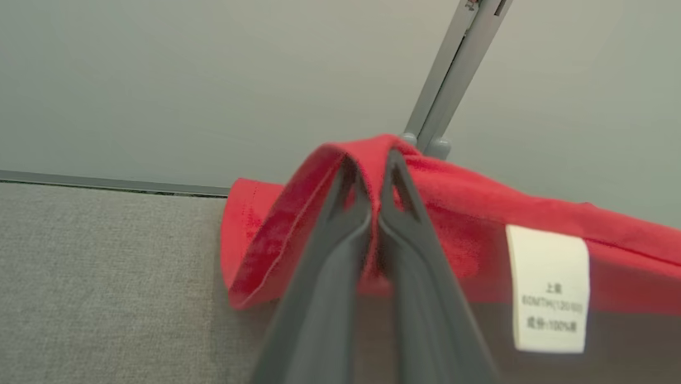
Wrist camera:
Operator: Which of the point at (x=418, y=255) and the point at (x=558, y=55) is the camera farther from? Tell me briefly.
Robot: The point at (x=558, y=55) sits farther back.
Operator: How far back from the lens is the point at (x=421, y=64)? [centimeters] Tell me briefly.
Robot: 59.5 centimetres.
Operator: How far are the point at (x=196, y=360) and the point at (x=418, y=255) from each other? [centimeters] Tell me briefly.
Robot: It comes to 17.0 centimetres.
